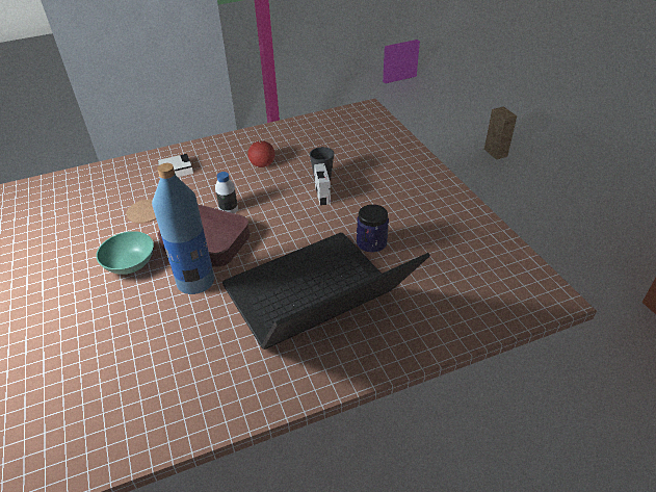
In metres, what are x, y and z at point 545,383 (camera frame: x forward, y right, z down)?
(2.064, 0.812, 0.514)

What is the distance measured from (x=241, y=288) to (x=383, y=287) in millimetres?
319

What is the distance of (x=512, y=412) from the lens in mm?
1977

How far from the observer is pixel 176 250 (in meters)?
1.11

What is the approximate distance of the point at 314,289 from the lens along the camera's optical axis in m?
1.19

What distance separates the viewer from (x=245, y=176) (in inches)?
60.69

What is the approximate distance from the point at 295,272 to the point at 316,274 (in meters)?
0.05

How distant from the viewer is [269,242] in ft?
4.36

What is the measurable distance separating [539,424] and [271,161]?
1.31m

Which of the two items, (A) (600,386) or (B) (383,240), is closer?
(B) (383,240)

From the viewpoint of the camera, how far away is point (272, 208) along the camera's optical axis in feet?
4.69

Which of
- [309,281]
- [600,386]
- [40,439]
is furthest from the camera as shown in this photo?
[600,386]

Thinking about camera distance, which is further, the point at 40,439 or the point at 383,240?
the point at 383,240

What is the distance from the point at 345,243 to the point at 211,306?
35.0cm

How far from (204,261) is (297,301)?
0.724ft

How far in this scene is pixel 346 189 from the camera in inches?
58.35

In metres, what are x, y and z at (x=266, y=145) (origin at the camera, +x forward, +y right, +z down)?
(1.534, -0.175, -0.287)

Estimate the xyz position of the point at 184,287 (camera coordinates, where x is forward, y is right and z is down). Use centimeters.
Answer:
(119.4, -31.9, 9.2)

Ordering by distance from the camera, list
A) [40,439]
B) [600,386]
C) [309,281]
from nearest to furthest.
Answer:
[40,439] < [309,281] < [600,386]

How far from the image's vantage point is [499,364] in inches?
83.83

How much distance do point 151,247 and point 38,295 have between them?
0.887ft

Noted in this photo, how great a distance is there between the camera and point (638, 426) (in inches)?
75.97
